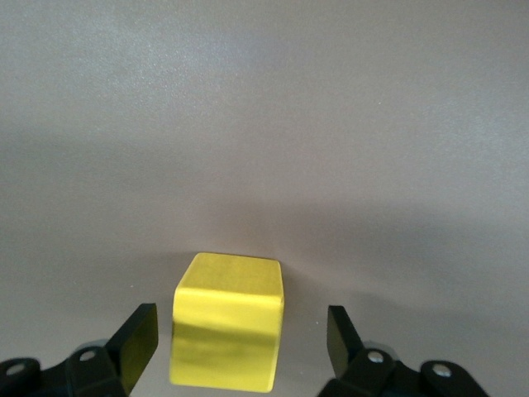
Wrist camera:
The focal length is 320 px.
fingertips—the yellow block near column 227, row 331 distance (centimetres)? Answer in a sentence. The straight-line distance between the gripper tips and the yellow block near column 227, row 331 is 2.4cm.
